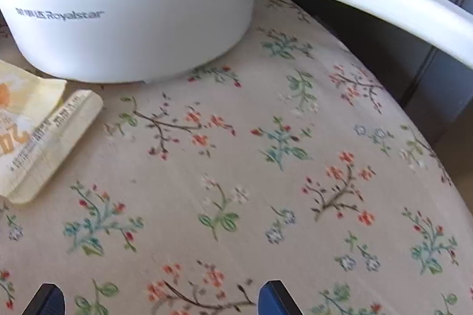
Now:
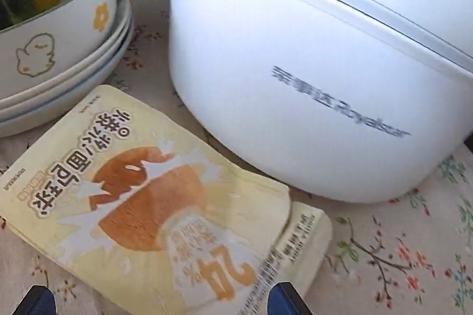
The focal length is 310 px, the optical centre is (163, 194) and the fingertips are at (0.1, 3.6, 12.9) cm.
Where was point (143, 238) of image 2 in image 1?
out of view
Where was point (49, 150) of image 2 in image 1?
out of view
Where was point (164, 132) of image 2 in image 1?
out of view
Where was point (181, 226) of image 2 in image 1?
out of view
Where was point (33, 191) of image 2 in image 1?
out of view
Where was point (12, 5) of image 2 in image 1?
out of view
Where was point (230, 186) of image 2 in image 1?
[30, 89]
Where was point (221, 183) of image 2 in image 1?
[23, 89]
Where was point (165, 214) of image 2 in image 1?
out of view
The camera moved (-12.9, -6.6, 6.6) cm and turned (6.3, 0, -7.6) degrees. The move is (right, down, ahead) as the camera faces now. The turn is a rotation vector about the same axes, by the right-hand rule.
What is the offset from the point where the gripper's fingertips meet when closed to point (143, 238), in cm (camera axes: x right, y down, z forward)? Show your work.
Same point in image 1: out of view, so can't triangulate
Estimated depth ≈ 13.4 cm
Right of the camera = (x - centre x) · depth / focal length = (143 - 163) · 13.4 / 310 = -0.9 cm
Down from the camera = (y - centre y) · depth / focal length = (238 - 194) · 13.4 / 310 = 1.9 cm
Offset = (right, down, depth) - fingertips = (-0.9, 1.9, 13.4) - (0.1, 3.6, 12.9) = (-1.0, -1.7, 0.5) cm
Between the fingers? maybe
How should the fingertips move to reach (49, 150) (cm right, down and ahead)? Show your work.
Same point in image 1: out of view, so can't triangulate
Estimated depth ≈ 14.8 cm
Right of the camera ≈ -5.7 cm
Down from the camera ≈ -2.2 cm
Offset = (right, down, depth) - fingertips = (-5.7, -2.2, 14.8) - (0.1, 3.6, 12.9) = (-5.8, -5.8, 1.9) cm
Between the fingers? no
